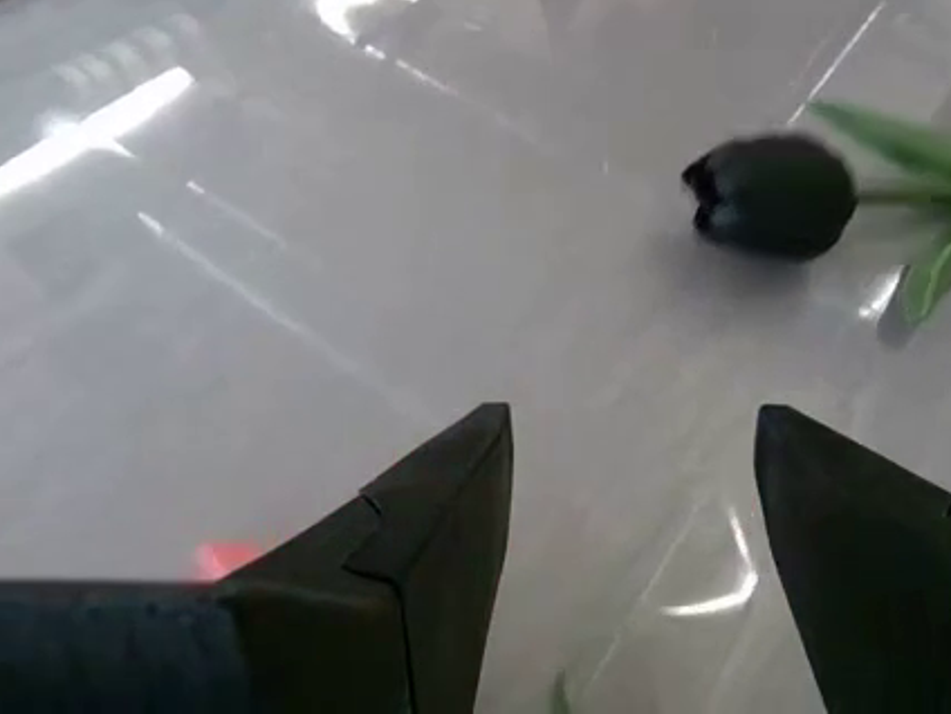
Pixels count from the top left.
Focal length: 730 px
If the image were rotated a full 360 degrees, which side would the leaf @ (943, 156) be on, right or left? right
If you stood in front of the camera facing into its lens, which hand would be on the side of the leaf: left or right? left
